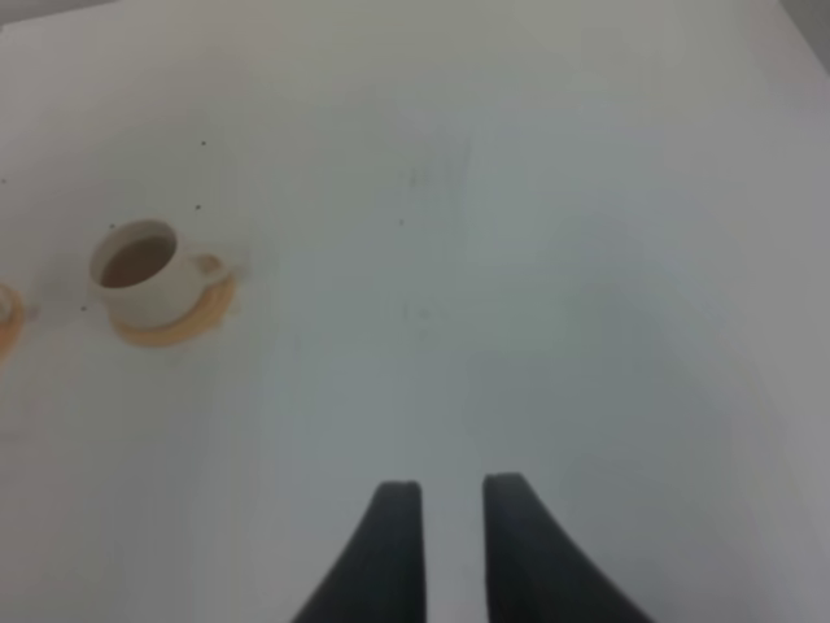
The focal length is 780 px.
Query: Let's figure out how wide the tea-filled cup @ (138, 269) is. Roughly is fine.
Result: About 6 cm across.
